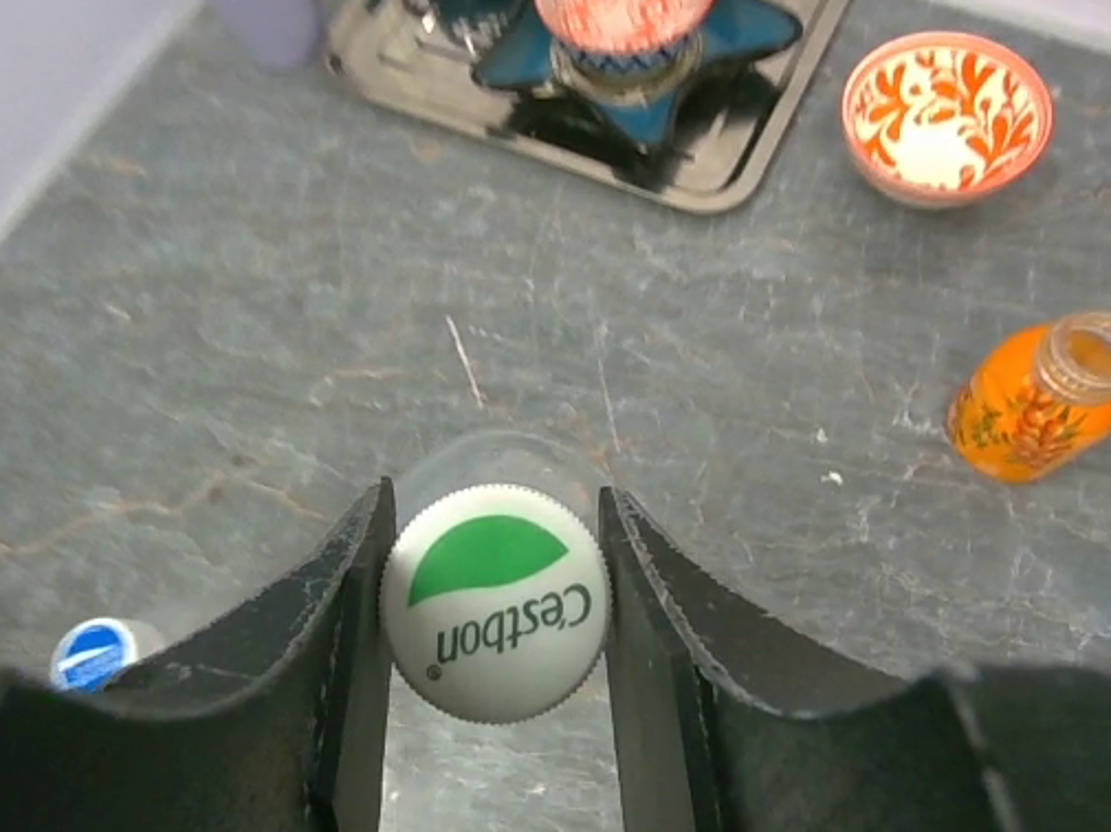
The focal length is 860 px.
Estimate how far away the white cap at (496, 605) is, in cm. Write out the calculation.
Actual span ≈ 3.3 cm
Edge pixels: (496, 485), (496, 723)
Span in pixels = 723 - 485 = 238 px
Depth = focal length × actual span / span in pixels = 860 × 3.3 / 238 = 11.9 cm
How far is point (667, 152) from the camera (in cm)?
58.0
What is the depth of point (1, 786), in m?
0.036
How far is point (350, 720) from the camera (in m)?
0.093
